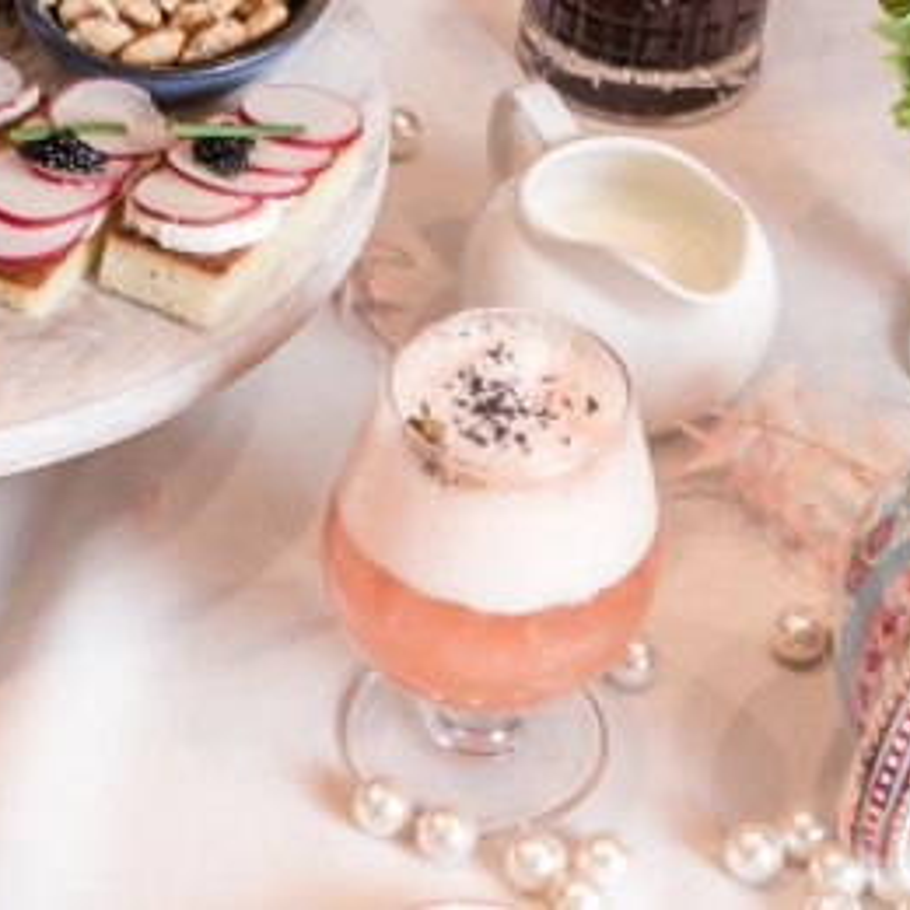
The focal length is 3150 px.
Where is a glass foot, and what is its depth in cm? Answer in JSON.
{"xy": [477, 754], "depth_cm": 84.5}
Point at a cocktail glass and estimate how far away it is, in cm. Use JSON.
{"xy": [491, 561], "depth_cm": 74.8}
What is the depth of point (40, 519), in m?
0.89
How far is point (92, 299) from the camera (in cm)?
85.6
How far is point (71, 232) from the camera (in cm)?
84.6
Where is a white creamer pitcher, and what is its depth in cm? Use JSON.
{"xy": [624, 253], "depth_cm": 87.5}
